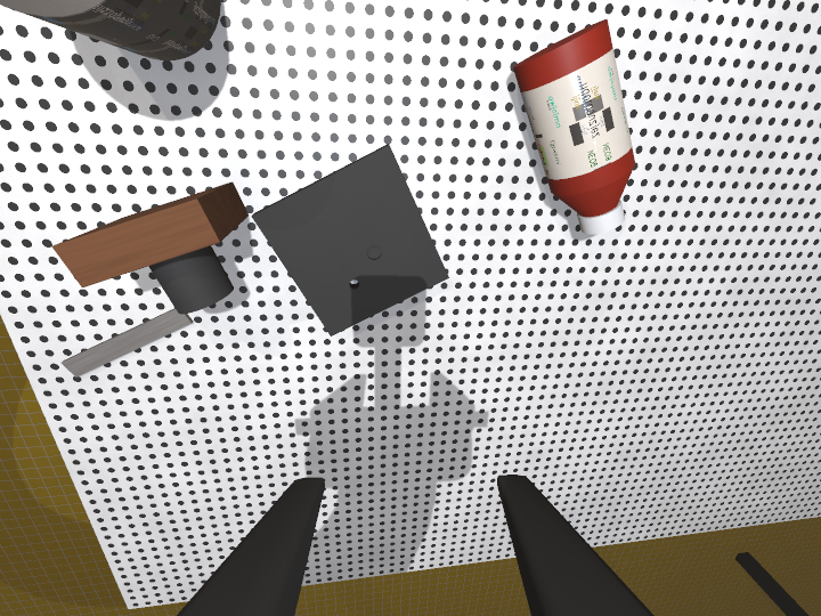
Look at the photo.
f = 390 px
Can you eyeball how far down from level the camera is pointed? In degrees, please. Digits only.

64

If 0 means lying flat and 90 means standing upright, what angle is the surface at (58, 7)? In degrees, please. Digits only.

45

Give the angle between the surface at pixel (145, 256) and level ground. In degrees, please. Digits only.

0

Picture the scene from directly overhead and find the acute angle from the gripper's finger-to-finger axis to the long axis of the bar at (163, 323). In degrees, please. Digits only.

23

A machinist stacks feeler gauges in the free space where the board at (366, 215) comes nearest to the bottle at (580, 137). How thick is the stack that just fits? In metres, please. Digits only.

0.090

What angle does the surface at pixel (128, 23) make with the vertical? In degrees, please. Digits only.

0

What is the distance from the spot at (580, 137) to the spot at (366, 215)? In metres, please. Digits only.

0.146

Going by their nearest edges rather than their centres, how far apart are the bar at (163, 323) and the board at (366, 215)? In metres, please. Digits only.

0.086

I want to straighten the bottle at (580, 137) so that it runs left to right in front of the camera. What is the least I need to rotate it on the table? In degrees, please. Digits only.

64

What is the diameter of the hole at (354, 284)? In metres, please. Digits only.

0.008

